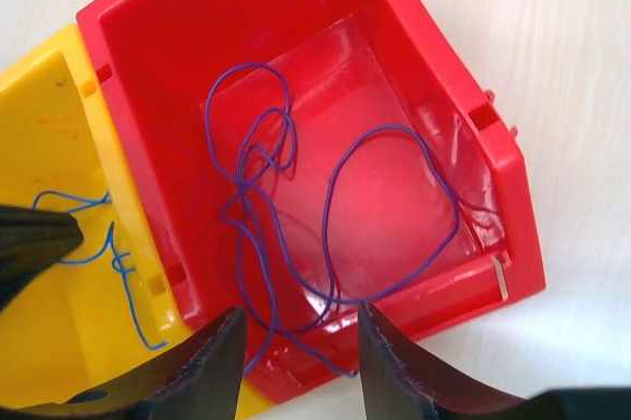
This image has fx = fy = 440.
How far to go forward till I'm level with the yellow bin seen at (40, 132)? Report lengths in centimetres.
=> ~10.9 cm
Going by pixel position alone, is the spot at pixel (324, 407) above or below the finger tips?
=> below
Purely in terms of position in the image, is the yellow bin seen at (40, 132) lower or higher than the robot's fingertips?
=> higher
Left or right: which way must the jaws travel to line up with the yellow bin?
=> left
